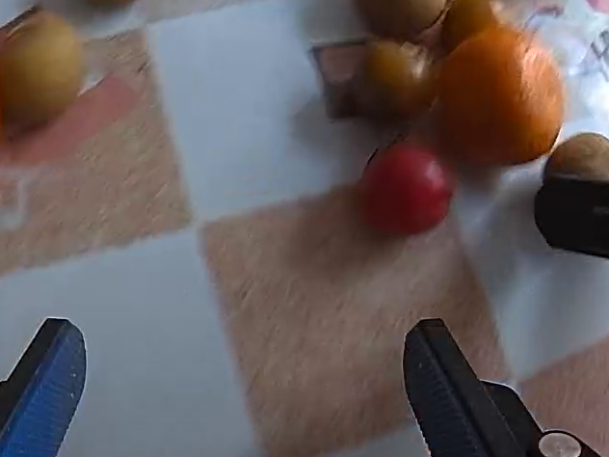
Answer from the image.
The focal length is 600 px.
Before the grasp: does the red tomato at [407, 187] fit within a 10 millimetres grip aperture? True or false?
False.
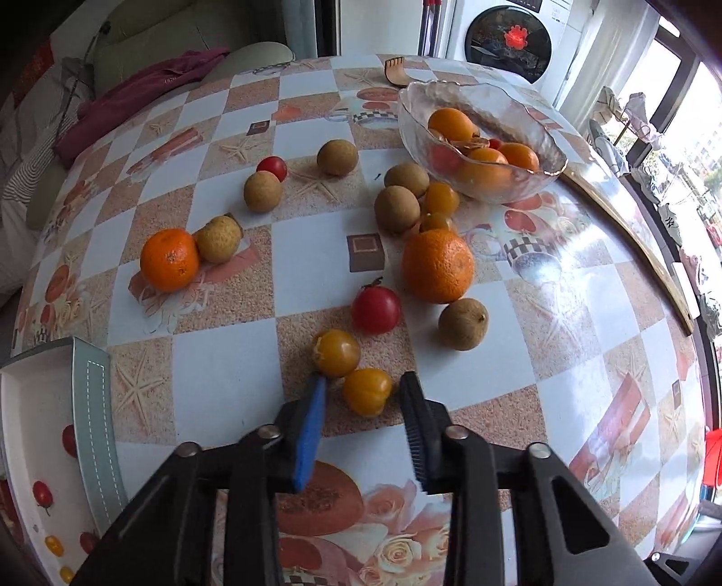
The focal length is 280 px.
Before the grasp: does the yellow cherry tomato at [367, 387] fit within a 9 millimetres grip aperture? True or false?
False.
